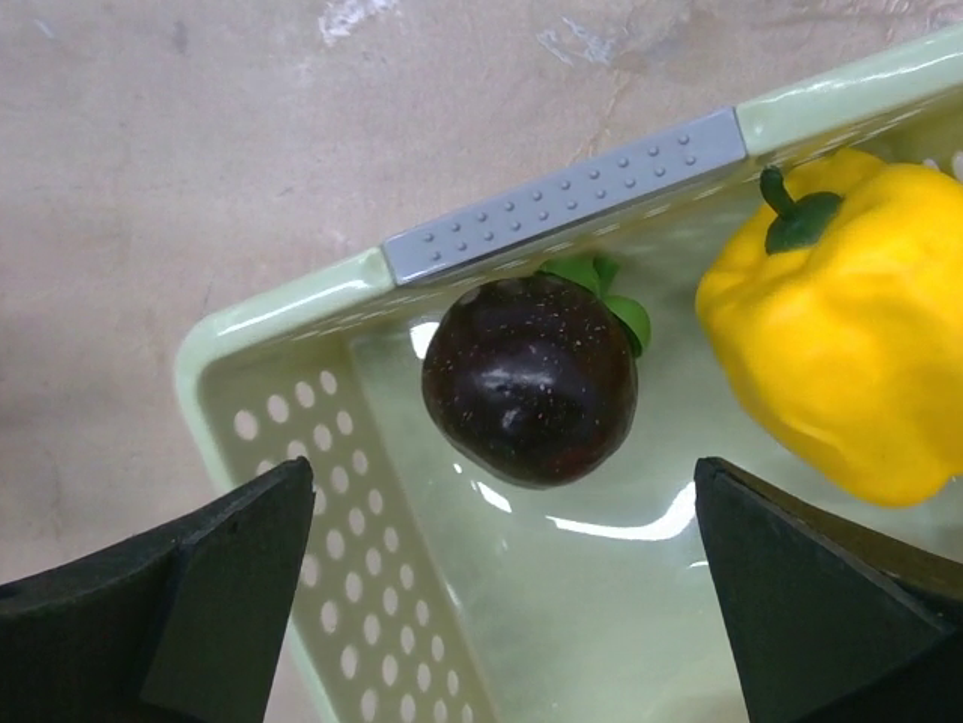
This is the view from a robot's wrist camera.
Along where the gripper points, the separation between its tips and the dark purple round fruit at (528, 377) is 3.3 centimeters.
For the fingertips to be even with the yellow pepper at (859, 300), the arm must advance 2.6 centimeters.
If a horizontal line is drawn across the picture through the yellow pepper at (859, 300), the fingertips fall below it.
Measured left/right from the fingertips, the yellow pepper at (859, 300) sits 7.8 centimeters right.
